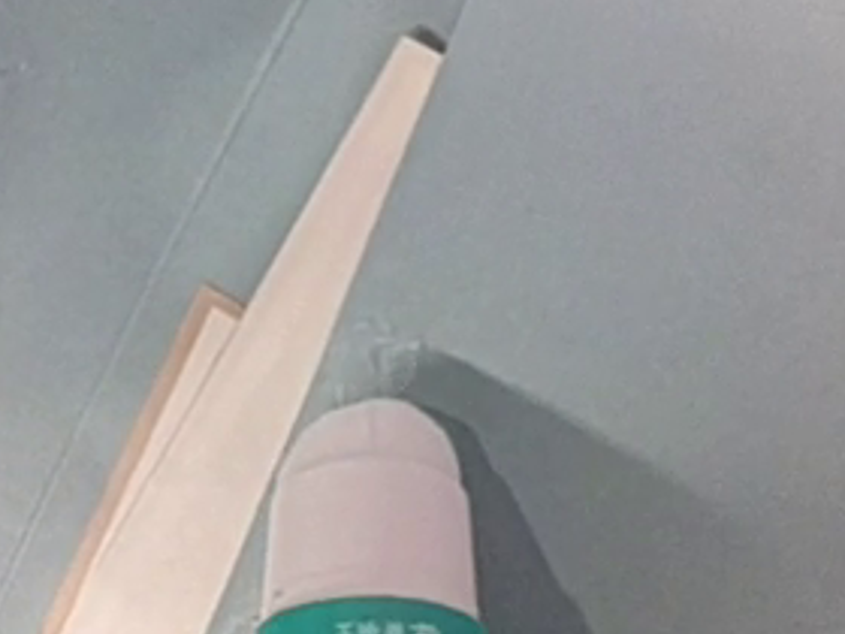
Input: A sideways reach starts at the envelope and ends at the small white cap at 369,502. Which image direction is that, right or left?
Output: Left.
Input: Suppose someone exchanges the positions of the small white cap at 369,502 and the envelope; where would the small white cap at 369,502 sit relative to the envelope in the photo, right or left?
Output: Right.
